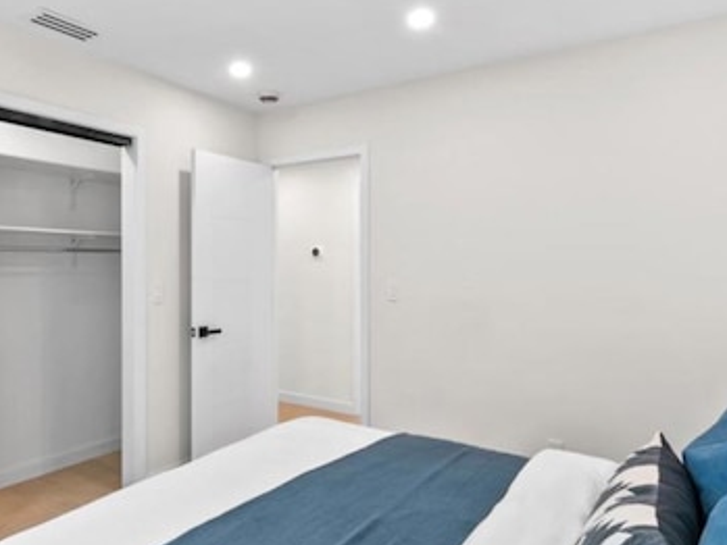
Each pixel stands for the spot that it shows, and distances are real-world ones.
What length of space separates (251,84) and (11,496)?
9.23 feet

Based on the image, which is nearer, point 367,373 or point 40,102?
point 40,102

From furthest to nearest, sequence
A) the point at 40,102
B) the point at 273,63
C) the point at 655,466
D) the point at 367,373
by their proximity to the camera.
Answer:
1. the point at 367,373
2. the point at 273,63
3. the point at 40,102
4. the point at 655,466

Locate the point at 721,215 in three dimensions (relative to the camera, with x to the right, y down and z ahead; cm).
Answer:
(163, -27, 293)

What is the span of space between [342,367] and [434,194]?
244cm

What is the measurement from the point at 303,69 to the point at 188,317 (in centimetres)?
169

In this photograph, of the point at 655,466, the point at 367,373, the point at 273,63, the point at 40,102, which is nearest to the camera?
the point at 655,466

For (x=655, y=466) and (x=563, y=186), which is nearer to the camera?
(x=655, y=466)

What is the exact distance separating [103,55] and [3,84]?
59 centimetres

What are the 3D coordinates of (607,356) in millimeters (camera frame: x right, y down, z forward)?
(1219, 428, 3163)

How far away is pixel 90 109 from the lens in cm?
300

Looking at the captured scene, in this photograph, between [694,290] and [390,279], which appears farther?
[390,279]

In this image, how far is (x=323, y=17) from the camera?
2.69 metres

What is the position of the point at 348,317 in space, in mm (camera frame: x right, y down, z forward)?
(-167, 417, 5513)

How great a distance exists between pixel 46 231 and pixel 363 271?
1969 mm

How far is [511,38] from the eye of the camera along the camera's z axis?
305cm

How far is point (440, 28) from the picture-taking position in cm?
288

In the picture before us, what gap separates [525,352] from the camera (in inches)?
132

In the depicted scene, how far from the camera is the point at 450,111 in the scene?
11.7 feet

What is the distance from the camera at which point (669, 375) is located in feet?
9.95

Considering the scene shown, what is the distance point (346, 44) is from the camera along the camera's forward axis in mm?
3026

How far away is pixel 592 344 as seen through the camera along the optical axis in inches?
126

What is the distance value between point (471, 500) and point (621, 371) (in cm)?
158
